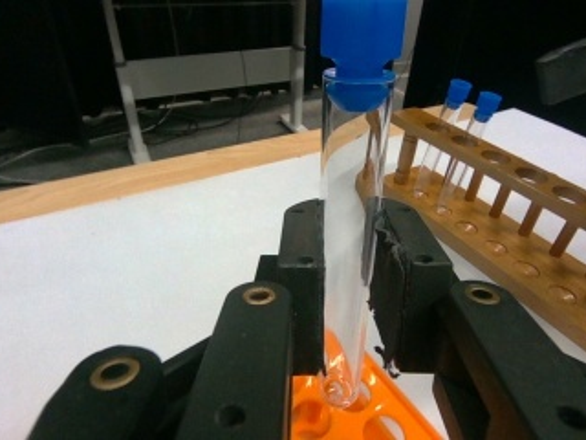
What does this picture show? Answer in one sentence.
A black gripper is holding a blue-stoppered test tube over an orange rack on a white table, with a wooden test tube rack nearby.
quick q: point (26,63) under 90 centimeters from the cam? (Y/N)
N.
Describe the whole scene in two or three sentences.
A black robotic gripper holds a clear test tube with a blue stopper upright above an orange rack with round holes. On the right, a wooden rack holds two more clear tubes with blue stoppers. The white tabletop has a light wooden edge, and a pale metal frame and dark curtains are visible behind it.
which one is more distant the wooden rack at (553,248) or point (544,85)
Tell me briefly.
The more distant is the wooden rack at (553,248).
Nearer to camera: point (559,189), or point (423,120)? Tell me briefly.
Point (559,189), by the look of it.
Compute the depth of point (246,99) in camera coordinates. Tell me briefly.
Estimated at 232 centimeters.
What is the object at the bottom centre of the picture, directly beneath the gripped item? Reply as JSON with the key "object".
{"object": "orange rack with round holes"}
